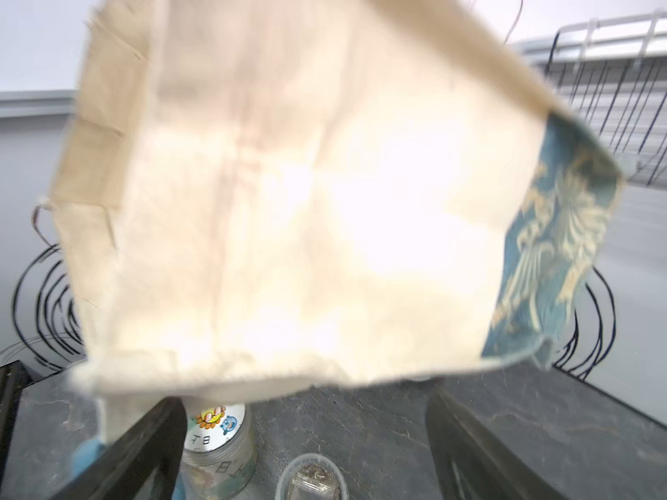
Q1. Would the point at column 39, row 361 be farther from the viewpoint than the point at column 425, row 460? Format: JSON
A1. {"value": true}

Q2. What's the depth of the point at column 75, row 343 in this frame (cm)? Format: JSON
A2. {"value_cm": 48.8}

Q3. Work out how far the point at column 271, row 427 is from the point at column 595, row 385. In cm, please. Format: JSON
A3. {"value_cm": 50.1}

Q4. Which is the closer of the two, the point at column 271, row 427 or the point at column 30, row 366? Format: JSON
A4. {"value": "point at column 271, row 427"}

